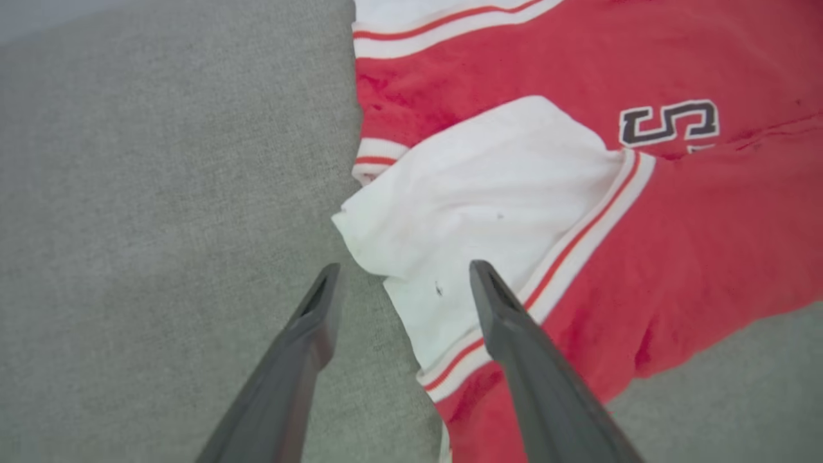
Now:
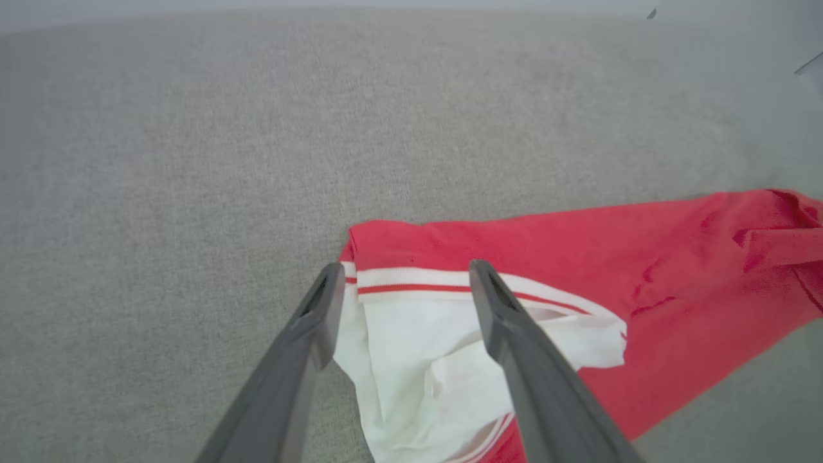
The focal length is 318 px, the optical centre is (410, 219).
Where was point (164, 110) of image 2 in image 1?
[230, 132]
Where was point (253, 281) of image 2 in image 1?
[349, 357]
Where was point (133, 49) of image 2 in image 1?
[185, 49]
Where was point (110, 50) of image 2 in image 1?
[162, 52]
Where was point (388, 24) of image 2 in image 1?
out of view
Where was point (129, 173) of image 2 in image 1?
[202, 219]
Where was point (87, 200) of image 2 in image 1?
[163, 254]
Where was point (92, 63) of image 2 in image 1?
[144, 72]
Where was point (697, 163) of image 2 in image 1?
out of view
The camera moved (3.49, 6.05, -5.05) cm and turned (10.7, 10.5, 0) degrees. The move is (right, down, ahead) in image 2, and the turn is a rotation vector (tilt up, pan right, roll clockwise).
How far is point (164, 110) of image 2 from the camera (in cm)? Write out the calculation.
Match in image 1: (230, 132)
Lens distortion: small
With the camera's turn undone = (230, 132) rotated by (-10.7, -10.5, 0) degrees = (152, 186)
Shift in y = 186 - 110 = 76 px
Pixels from centre = 186 - 219 = -33 px
Depth = (focal length · move down - pixels from centre · move ahead) / shift = (318 · 6.05 - (-33) · (-5.05)) / 76 = (1923.9 - 166.65) / 76 = 1757.25 / 76 = 23.1 cm
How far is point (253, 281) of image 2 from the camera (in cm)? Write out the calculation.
Match in image 1: (349, 357)
Lens distortion: small
With the camera's turn undone = (349, 357) rotated by (-10.7, -10.5, 0) degrees = (275, 446)
Shift in y = 446 - 281 = 165 px
Pixels from centre = 446 - 219 = 227 px
Depth = (focal length · move down - pixels from centre · move ahead) / shift = (318 · 6.05 - 227 · (-5.05)) / 165 = (1923.9 - (-1146.35)) / 165 = 3070.25 / 165 = 18.6 cm
